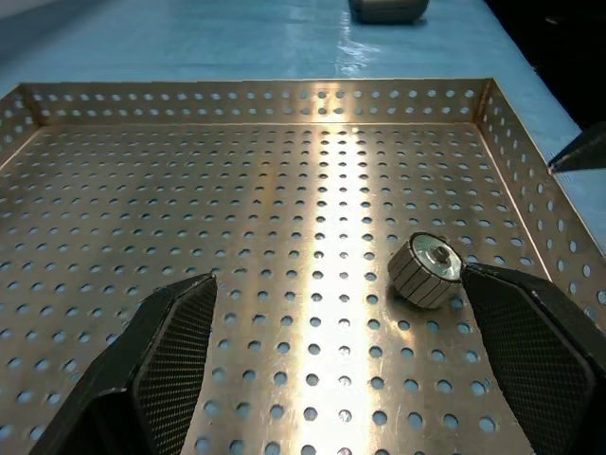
Question: I'm curious how wide the metal roller at pixel (426,267) is. Answer in centimeters. Digits only.
Answer: 3.2

